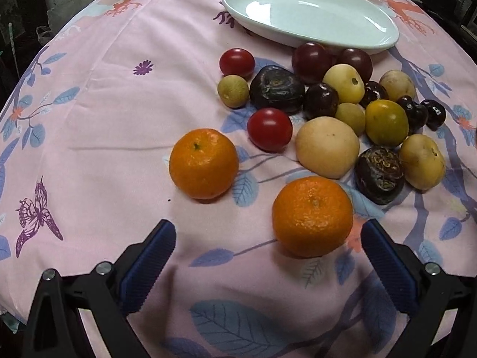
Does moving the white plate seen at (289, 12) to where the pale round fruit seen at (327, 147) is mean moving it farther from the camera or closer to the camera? Closer.
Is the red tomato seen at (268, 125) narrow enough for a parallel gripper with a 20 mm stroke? No.
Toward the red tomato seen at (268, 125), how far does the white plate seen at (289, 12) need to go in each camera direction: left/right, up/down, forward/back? Left 32 mm / down 195 mm / back 139 mm.
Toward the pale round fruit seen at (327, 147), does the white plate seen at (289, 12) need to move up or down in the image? Down.
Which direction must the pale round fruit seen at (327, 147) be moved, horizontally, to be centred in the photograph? Left.
